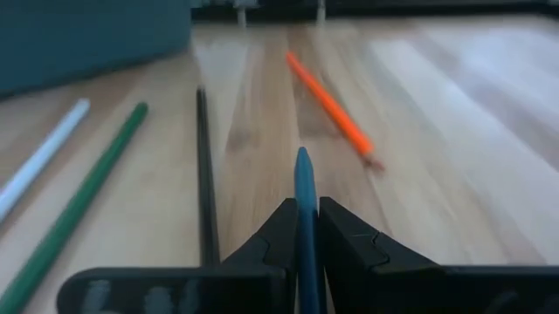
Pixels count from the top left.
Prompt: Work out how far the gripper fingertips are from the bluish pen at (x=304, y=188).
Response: 7 millimeters.

